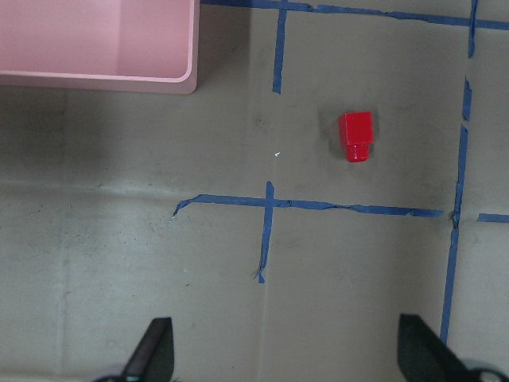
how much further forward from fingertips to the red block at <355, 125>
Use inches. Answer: 10.9 in
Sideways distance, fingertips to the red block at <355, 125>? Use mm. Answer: Right: 101 mm
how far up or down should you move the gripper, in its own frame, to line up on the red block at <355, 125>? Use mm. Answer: Up: 103 mm
